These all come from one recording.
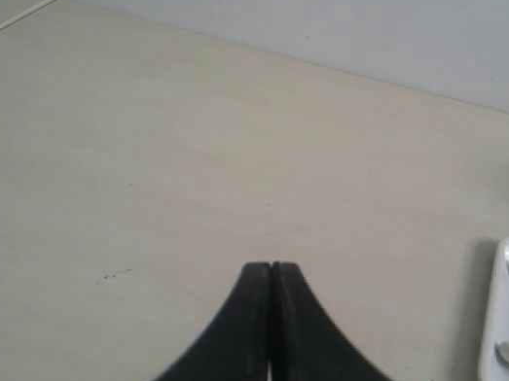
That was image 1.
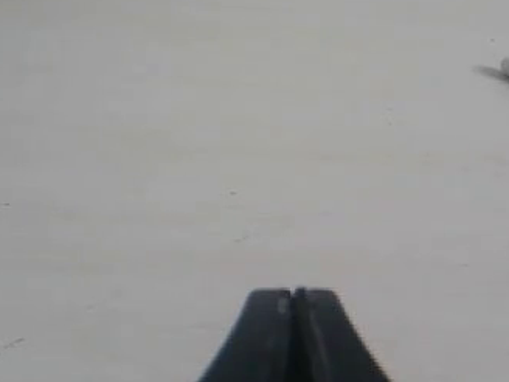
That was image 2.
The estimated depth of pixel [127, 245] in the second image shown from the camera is thirty-seven centimetres.
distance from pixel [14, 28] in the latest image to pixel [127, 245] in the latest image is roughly twenty-four centimetres
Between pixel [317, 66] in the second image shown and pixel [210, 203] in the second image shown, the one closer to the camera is pixel [210, 203] in the second image shown.
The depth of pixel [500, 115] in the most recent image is forty-eight centimetres.
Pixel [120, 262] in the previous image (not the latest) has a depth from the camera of thirty-three centimetres.
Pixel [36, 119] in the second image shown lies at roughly forty-five centimetres from the camera.
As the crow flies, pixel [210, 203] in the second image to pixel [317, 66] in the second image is seventeen centimetres.
